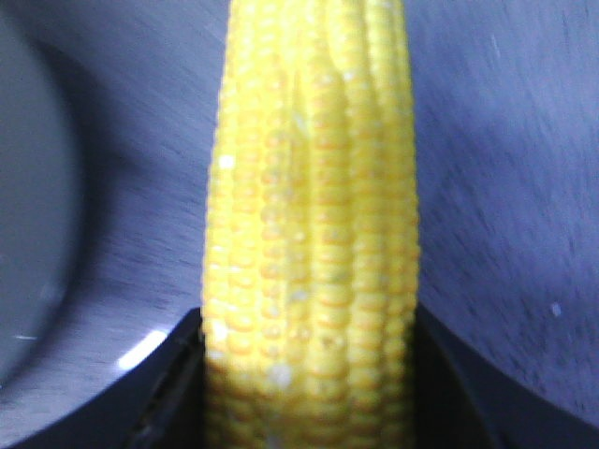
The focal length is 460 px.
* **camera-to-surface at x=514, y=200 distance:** 23 cm
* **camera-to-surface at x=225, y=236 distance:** 9 cm
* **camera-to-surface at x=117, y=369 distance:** 24 cm
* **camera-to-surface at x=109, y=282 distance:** 25 cm
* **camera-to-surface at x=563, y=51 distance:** 23 cm
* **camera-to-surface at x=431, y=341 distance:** 8 cm
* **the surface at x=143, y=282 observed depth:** 25 cm
